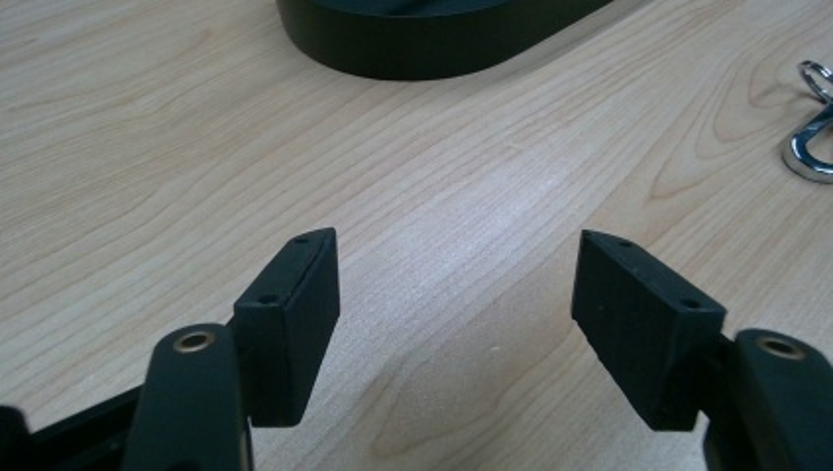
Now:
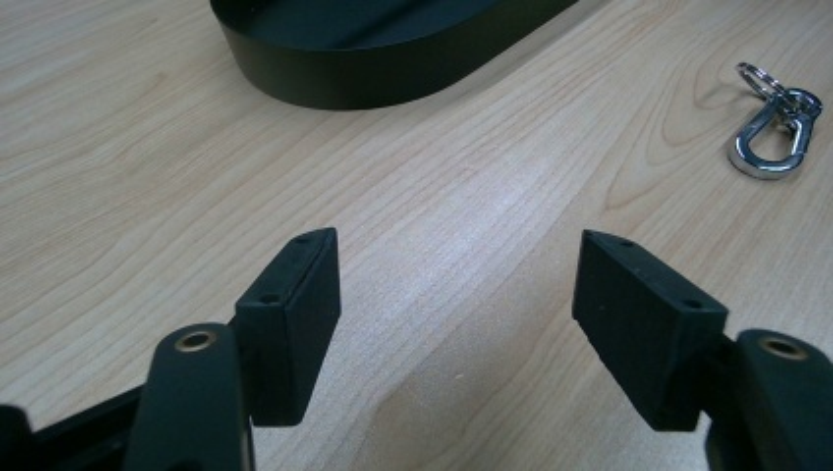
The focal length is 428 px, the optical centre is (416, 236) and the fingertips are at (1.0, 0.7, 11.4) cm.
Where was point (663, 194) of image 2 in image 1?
[711, 188]
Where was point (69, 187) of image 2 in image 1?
[113, 133]
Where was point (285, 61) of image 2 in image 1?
[332, 25]
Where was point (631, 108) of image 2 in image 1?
[683, 101]
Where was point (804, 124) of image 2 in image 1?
out of view
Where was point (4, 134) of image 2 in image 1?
[51, 78]
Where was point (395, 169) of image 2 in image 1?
[439, 142]
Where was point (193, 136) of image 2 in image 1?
[237, 93]
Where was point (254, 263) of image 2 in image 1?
[292, 222]
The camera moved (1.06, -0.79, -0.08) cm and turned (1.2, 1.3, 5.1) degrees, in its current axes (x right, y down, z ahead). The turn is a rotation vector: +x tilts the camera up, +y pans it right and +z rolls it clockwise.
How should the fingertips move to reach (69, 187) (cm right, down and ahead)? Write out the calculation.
Match in image 1: (113, 133)
Lens distortion: small
With the camera's turn undone = (113, 133) rotated by (-1.2, -1.3, -5.1) degrees = (92, 169)
Shift in x = 92 − 69 = 23 px
Pixels from centre = 92 − 416 = -324 px
Depth = (focal length × move right − pixels from centre × move ahead) / shift = (428 × 1.06 − (-324) × (-0.08)) / 23 = (453.68 − 25.92) / 23 = 427.76 / 23 = 18.6 cm
Right of the camera ≈ -15.3 cm
Down from the camera ≈ -2.1 cm
Offset = (right, down, depth) − fingertips = (-15.3, -2.1, 18.6) − (1.0, 0.7, 11.4) = (-16.3, -2.8, 7.2) cm
Would closing now pinch that exact spot? no
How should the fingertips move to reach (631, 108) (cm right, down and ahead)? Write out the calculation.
Match in image 1: (683, 101)
Lens distortion: small
With the camera's turn undone = (683, 101) rotated by (-1.2, -1.3, -5.1) degrees = (656, 90)
Shift in x = 656 − 631 = 25 px
Pixels from centre = 656 − 416 = 240 px
Depth = (focal length × move right − pixels from centre × move ahead) / shift = (428 × 1.06 − 240 × (-0.08)) / 25 = (453.68 − (-19.2)) / 25 = 472.88 / 25 = 18.9 cm
Right of the camera = (x − centre x) × depth / focal length = (631 − 416) × 18.9 / 428 = 9.5 cm
Down from the camera = (y − centre y) × depth / focal length = (108 − 236) × 18.9 / 428 = -5.7 cm
Offset = (right, down, depth) − fingertips = (9.5, -5.7, 18.9) − (1.0, 0.7, 11.4) = (8.5, -6.4, 7.5) cm
Would closing now pinch that exact spot? no
